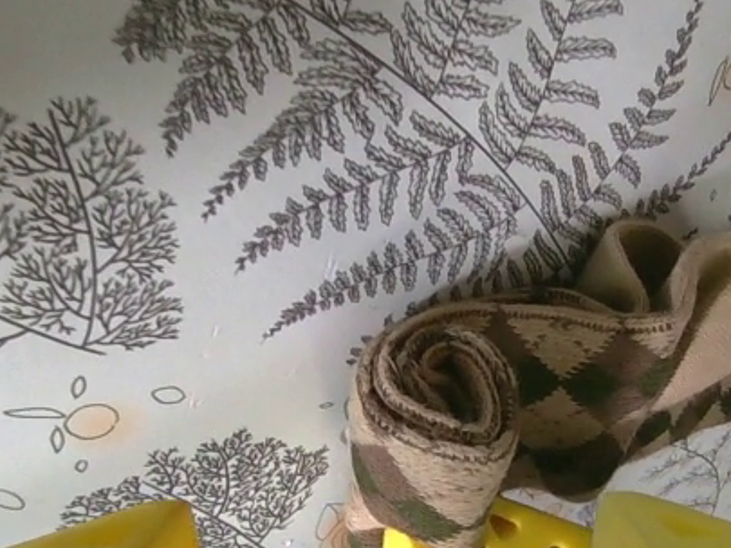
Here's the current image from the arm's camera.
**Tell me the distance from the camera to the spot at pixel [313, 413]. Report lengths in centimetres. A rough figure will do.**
Roughly 15 centimetres from the viewpoint.

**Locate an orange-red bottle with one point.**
The camera can't see the orange-red bottle from here.

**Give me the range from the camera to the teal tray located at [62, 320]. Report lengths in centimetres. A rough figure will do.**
I can't see the teal tray here.

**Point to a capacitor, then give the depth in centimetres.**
I don't see any capacitor in this image.

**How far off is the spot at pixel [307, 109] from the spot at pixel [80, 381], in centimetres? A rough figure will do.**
Best guess: 6 centimetres.

